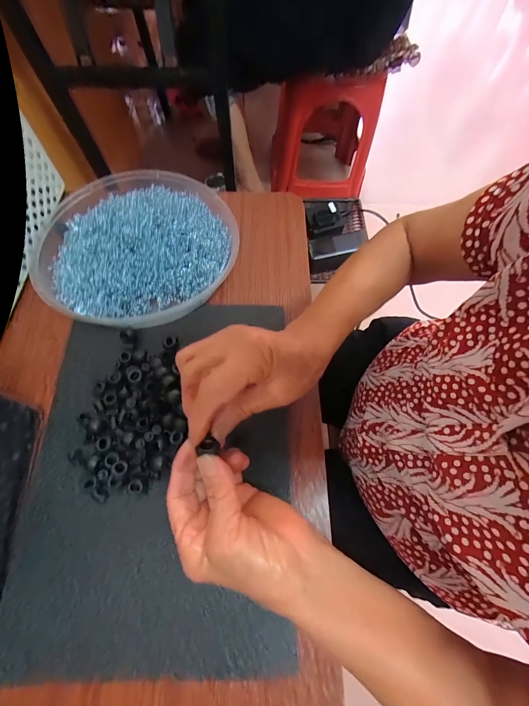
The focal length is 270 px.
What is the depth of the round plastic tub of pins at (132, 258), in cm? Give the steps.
Endpoints: (32, 249), (238, 249)
Physical span ≈ 25.2 cm
Span in pixels = 238 − 32 = 206 px
Depth = focal length × physical span ÷ span in pixels = 270 × 25.2 ÷ 206 = 33.0 cm
